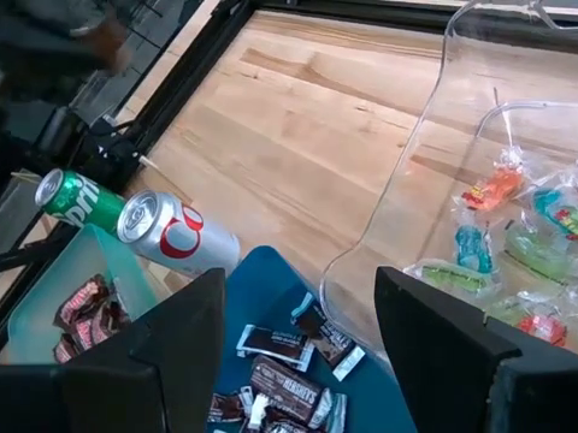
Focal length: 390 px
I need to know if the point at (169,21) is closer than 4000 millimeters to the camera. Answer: Yes.
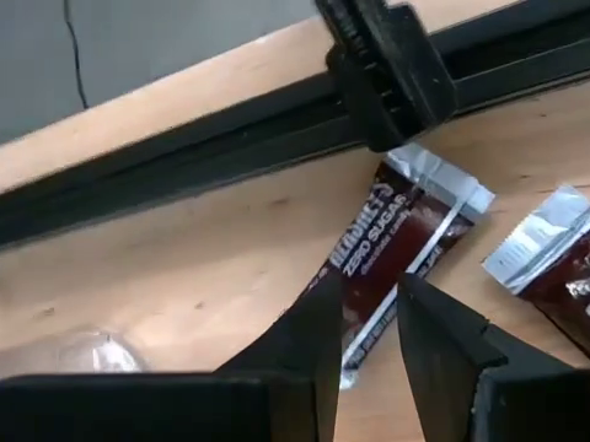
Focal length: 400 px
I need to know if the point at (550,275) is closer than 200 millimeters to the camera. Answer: Yes.
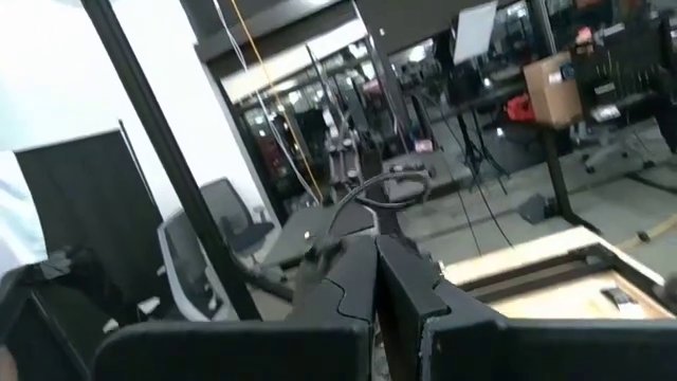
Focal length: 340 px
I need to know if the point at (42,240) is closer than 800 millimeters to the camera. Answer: No.
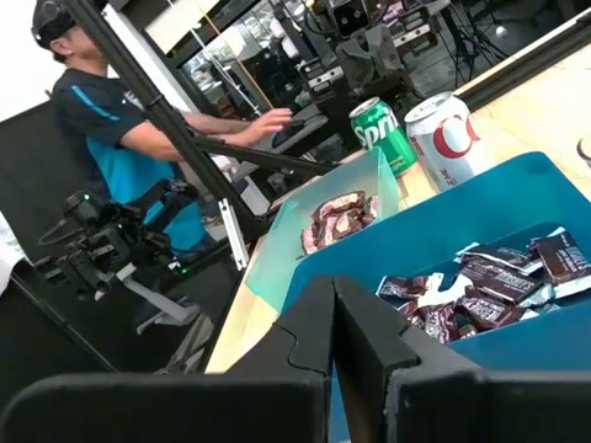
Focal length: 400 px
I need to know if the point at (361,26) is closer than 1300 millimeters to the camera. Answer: Yes.
